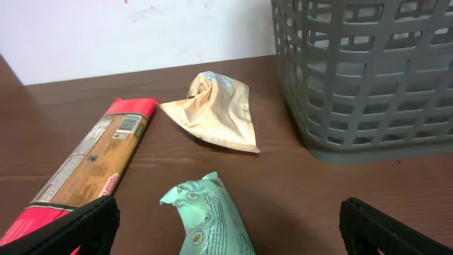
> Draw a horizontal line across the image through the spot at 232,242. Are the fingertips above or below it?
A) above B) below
A
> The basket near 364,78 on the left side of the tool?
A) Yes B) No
B
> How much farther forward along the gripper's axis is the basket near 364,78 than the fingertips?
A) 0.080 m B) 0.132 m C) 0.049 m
B
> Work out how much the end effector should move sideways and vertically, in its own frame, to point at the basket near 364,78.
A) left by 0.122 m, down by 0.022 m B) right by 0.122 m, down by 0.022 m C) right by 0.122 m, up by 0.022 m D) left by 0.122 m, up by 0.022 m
C
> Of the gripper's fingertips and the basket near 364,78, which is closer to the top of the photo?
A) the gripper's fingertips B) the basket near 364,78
B
